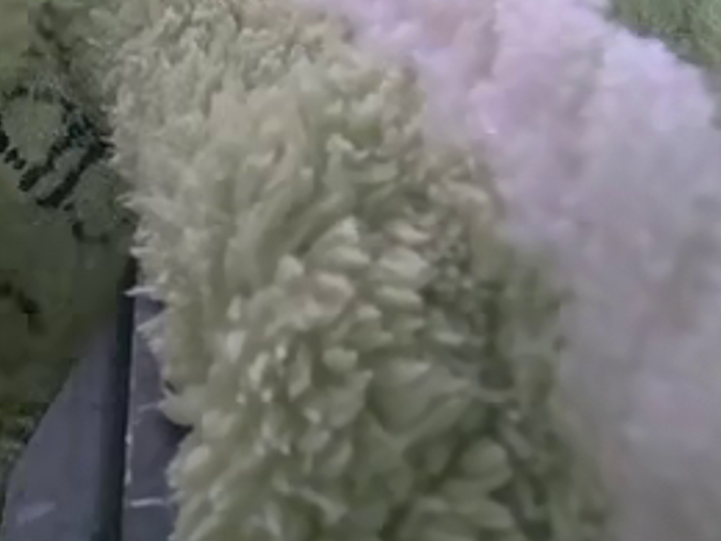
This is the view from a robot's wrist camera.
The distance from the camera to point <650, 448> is 7.1 cm.
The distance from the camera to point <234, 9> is 7.6 cm.
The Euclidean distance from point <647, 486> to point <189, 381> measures 2.9 cm.
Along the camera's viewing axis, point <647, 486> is 7.1 cm out.
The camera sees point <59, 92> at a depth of 9.2 cm.
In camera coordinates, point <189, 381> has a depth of 6.7 cm.
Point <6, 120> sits 9.2 cm from the camera.
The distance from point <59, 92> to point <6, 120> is 0.5 cm.
